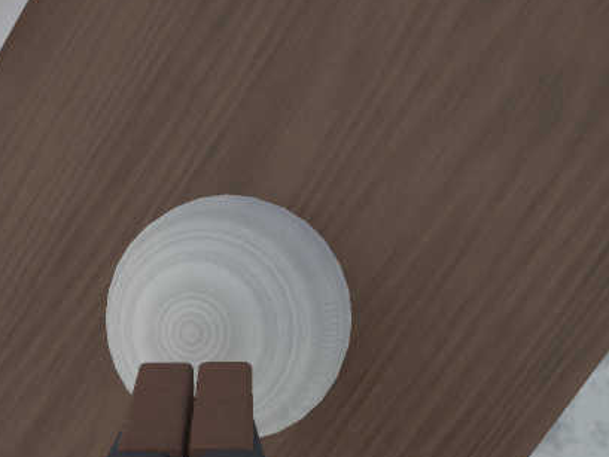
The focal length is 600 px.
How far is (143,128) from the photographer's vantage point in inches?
8.06

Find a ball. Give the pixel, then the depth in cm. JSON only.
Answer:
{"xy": [234, 302], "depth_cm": 13.3}

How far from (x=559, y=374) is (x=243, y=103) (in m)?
0.13

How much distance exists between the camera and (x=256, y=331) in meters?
0.13

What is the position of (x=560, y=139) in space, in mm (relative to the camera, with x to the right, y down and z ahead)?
(76, -26, 187)

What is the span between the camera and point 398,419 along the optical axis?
19.1cm

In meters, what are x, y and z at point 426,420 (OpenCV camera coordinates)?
(0.038, 0.060, 0.189)

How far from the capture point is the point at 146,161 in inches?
8.04

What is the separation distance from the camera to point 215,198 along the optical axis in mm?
156

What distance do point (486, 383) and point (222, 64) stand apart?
13.2 centimetres

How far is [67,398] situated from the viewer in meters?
0.21

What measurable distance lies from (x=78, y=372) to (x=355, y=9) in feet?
0.51

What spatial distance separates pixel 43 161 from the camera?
0.21m

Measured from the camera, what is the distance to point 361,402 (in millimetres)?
192
